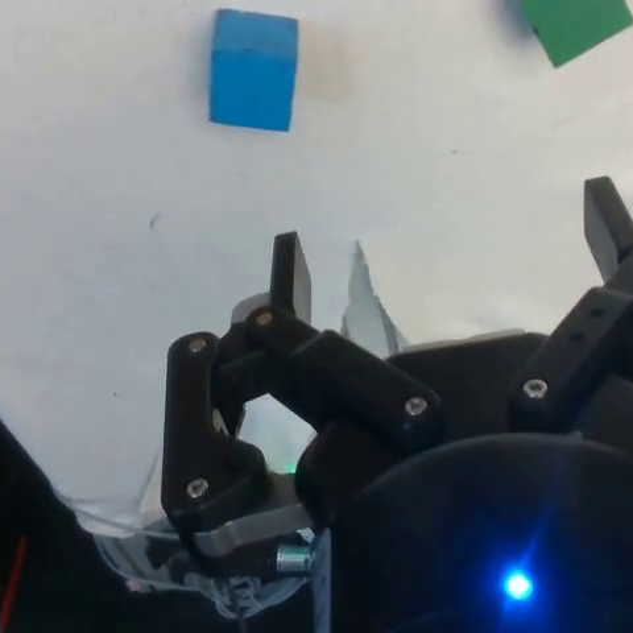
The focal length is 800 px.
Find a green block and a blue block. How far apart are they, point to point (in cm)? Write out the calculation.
Green block: pixel (571, 27), depth ≈ 45.0 cm
Blue block: pixel (255, 45), depth ≈ 46.3 cm
Offset in the image plane ≈ 17.8 cm
Depth offset = 46.3 - 45.0 = 1.3 cm
Straight-line distance = √(offset in the image plane² + depth offset²) = √(17.8² + 1.3²) = 17.8 cm
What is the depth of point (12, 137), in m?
0.549
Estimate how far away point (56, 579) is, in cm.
111.9
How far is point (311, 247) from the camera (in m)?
0.624
